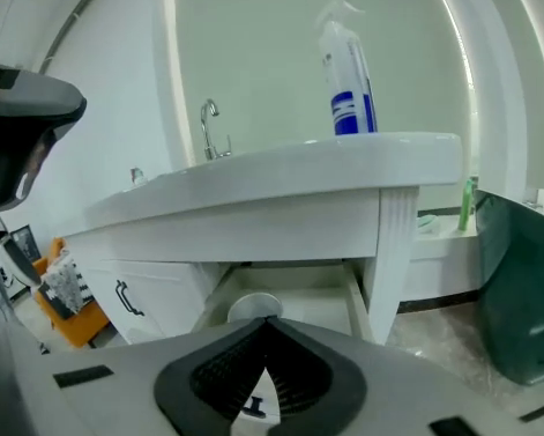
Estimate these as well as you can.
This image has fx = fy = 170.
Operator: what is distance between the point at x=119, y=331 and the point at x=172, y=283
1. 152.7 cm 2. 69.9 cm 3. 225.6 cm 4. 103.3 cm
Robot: 2.
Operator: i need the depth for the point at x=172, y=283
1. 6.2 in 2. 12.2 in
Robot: 2.
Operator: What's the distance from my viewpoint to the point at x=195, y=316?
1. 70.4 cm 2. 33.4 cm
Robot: 2.
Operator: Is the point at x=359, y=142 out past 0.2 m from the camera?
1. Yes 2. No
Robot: 2.
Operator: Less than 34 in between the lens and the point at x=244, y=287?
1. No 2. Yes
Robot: 2.
